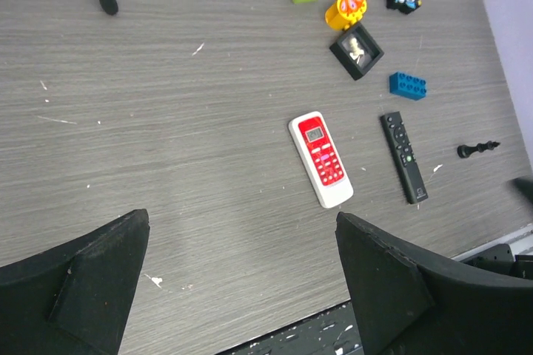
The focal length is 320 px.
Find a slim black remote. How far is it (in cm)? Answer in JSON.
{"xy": [391, 122], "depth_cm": 51.4}
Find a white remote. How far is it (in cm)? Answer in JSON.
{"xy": [306, 127], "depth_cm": 44.4}
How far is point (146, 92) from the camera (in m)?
0.385
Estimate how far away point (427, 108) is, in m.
0.572
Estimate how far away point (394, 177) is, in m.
0.515
